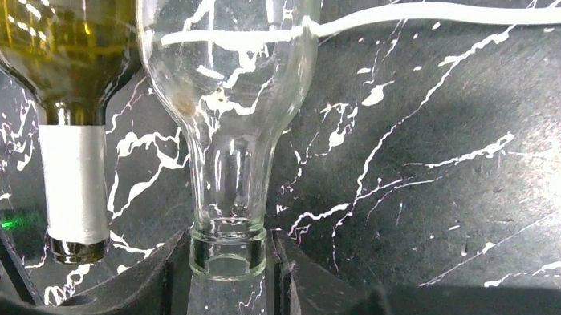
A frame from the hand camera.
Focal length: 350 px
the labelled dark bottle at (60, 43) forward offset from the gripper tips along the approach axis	54 millimeters
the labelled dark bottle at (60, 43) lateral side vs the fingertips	left
